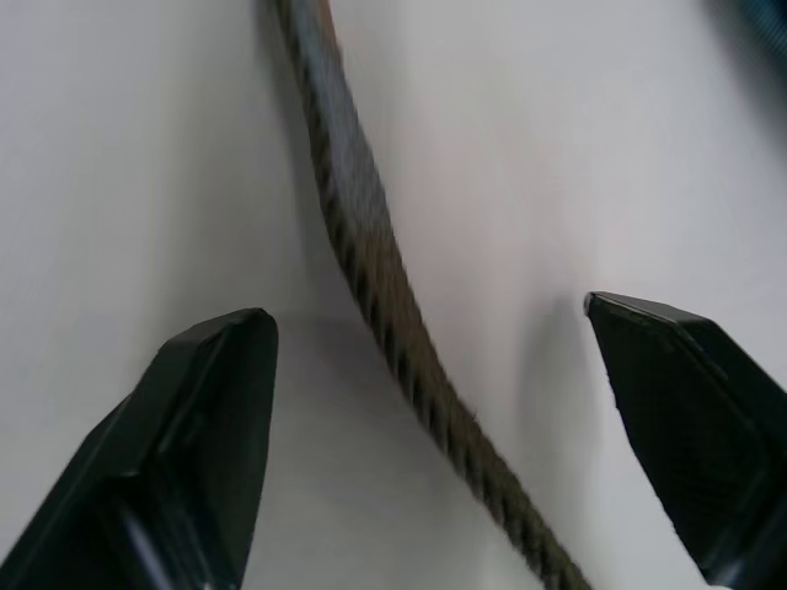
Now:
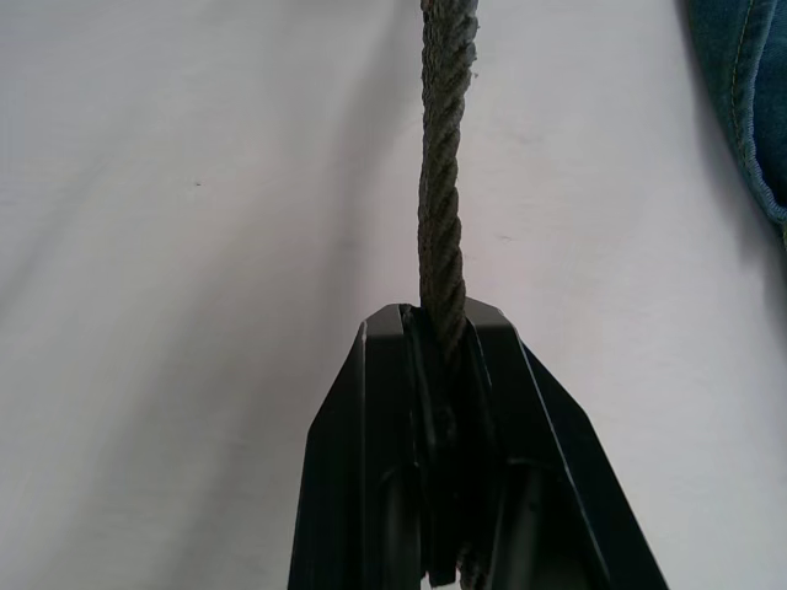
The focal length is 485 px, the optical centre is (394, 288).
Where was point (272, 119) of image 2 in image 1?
out of view
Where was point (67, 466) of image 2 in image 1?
out of view
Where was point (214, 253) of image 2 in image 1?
out of view
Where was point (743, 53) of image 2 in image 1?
out of view
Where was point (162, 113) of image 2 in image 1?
out of view
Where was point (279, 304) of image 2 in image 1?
out of view
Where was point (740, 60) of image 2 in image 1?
out of view
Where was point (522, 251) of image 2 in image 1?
out of view
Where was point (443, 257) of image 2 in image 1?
moved
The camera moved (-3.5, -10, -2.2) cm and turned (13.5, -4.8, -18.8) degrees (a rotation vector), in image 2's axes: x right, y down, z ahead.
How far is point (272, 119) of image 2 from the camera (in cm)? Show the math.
In image 1: out of view, so can't triangulate
Depth: about 20.1 cm
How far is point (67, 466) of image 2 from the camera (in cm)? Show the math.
In image 1: out of view, so can't triangulate
Depth: about 15.2 cm
